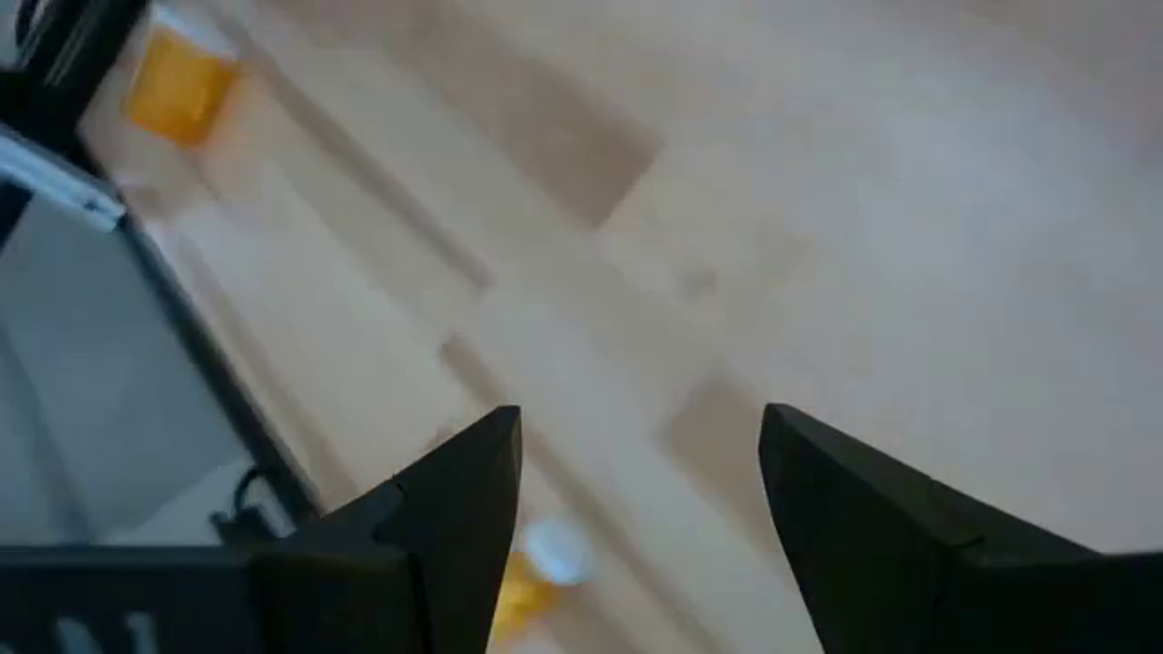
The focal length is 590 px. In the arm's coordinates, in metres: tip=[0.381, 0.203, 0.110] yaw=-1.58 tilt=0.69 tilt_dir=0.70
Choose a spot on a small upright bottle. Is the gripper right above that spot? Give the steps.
Small upright bottle: at (527, 580)
Spot straight below the gripper: (771, 423)
Gap right in the image ~ -0.093 m
Gap up in the image ~ -0.063 m
Image right, in the arm's axes = (cos(yaw), sin(yaw)) = (cos(-1.58), sin(-1.58)) = (-0.009, -1.000)
Image up, in the arm's axes = (-sin(yaw), cos(yaw)) = (1.000, -0.009)
Move = gap right * image right + gap up * image up = -0.093 * (-0.009, -1.000) + (-0.063) * (1.000, -0.009) = (-0.062, 0.094) m
Goal = tip + move = (0.381, 0.203) + (-0.062, 0.094) = (0.319, 0.297) m
Distance to move = sqrt((-0.062)**2 + 0.094**2) = 0.113 m
Lined up (within 0.02 m)? 0.113 >= 0.02, so no
